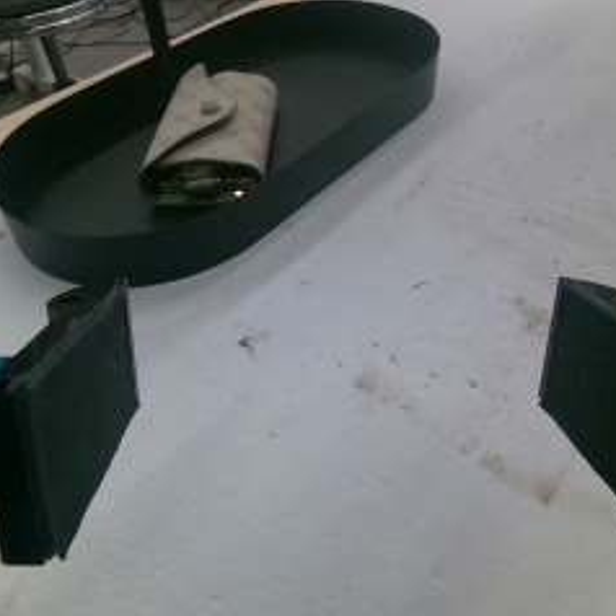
Q1. Is the beige patterned key pouch under 3cm across? Answer yes or no.
A1. No.

Q2. The black oval tray at (x=345, y=53) is the destination. Which way should the beige patterned key pouch be pushed: left or right?
A2. Right.

Q3. With respect to the picture, does the beige patterned key pouch head down or up to reach the black oval tray at (x=345, y=53)?
A3. Up.

